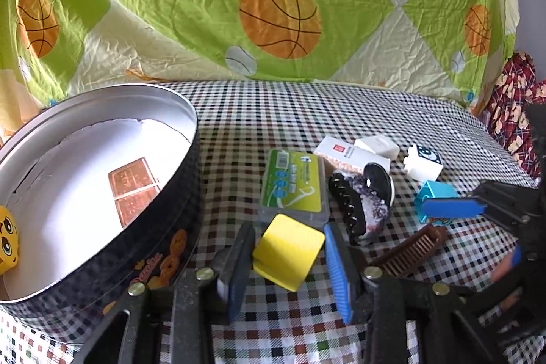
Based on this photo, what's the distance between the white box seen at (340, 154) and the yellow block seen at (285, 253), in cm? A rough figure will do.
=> 14 cm
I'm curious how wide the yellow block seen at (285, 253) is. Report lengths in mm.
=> 28 mm
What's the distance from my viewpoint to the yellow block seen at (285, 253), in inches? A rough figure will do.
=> 4 in
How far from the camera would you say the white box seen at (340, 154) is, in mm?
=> 222 mm
